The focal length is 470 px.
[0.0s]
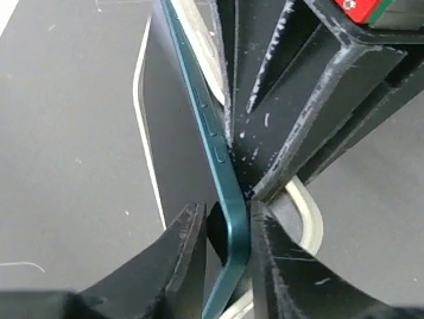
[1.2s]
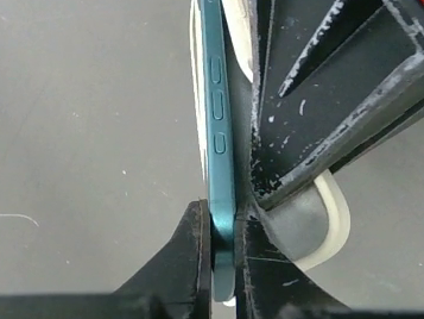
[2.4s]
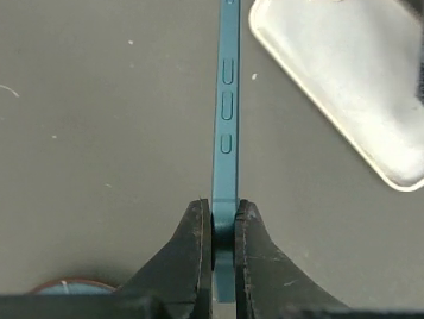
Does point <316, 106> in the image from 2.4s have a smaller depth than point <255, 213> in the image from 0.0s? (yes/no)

No

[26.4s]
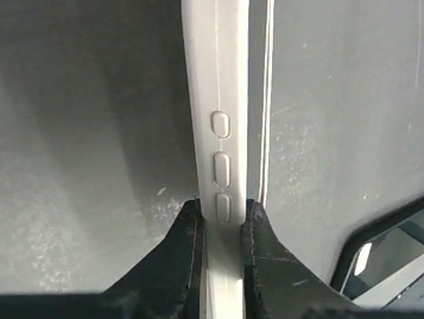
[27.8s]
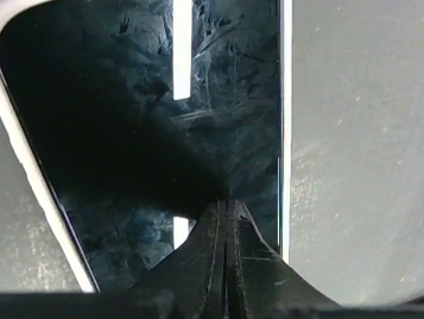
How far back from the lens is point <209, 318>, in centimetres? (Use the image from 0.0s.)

Approx. 15.3cm

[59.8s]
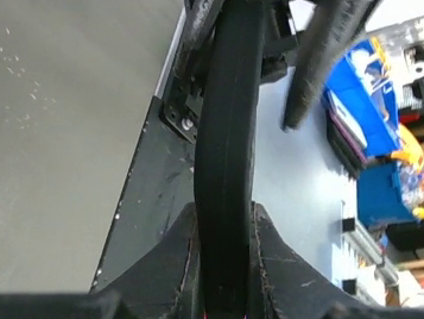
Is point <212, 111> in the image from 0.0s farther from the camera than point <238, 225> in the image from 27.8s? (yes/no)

Yes

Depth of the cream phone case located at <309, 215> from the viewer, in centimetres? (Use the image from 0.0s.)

Approx. 14.0cm

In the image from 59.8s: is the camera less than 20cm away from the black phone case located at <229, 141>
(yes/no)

Yes

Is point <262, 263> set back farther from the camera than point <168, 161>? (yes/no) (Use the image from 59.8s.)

No

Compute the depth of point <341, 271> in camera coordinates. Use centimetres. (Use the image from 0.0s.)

Approx. 29.1cm

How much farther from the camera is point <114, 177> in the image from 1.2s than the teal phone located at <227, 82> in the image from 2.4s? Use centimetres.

24.6cm

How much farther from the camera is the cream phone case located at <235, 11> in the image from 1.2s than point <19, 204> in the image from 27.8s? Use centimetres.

3.6cm

